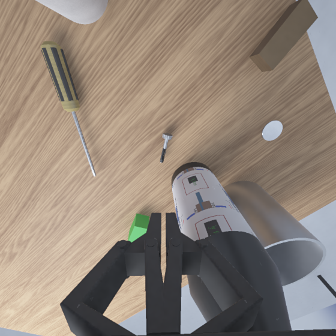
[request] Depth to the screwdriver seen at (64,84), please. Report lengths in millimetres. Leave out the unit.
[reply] 140
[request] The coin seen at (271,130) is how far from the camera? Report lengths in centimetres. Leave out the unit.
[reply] 19.0
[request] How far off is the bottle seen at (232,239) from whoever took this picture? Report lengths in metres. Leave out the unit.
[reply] 0.099
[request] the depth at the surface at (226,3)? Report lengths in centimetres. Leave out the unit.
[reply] 13.5
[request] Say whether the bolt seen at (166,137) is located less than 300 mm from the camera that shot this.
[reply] yes
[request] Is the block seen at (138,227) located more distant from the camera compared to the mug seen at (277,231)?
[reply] yes
